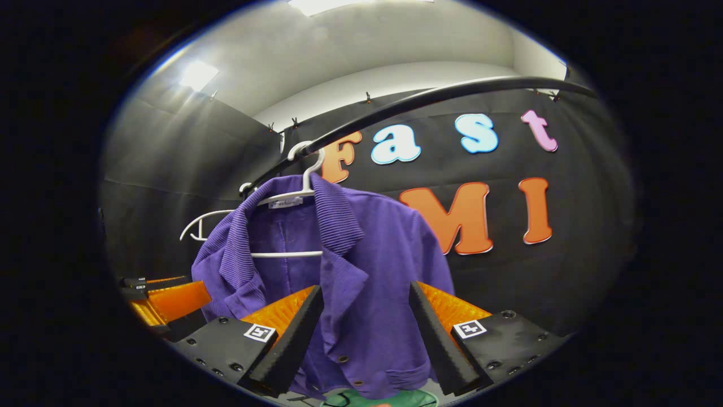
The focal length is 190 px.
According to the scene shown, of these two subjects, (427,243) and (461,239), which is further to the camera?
(461,239)

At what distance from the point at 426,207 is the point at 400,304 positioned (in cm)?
54.5

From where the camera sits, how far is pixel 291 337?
0.208 feet

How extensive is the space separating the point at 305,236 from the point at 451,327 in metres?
0.263

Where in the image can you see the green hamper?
(384, 399)

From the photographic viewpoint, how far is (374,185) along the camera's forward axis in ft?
2.694

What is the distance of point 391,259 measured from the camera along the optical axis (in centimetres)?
25.5

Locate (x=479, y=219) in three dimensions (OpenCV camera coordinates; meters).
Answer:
(0.463, 0.053, 0.619)

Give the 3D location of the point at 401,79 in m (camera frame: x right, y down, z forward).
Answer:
(0.348, -1.317, 1.245)

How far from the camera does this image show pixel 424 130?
2.481ft

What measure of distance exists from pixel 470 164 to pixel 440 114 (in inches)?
13.00

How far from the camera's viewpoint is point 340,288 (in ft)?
0.691

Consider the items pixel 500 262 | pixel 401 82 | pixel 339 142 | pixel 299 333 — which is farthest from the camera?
pixel 401 82

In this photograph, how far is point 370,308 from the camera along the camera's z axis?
0.767ft

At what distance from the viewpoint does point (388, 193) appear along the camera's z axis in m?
0.790

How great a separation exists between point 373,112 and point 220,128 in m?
1.063

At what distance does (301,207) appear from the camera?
0.295 meters

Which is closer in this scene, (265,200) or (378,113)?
(378,113)
